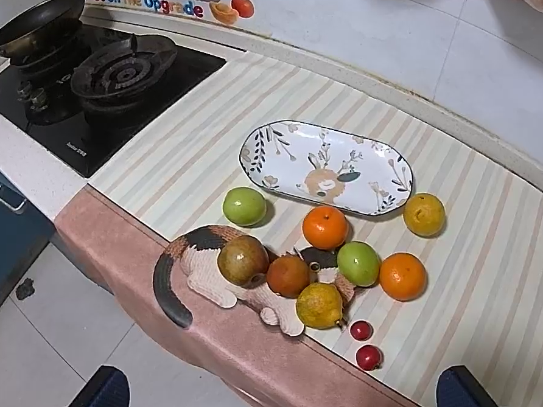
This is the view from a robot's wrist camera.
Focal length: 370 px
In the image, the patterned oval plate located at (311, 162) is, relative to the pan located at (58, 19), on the right.
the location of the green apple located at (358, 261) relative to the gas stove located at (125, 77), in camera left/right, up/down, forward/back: 18 inches right, 16 inches down and 9 inches back
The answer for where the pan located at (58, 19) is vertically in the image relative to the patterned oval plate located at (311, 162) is up.
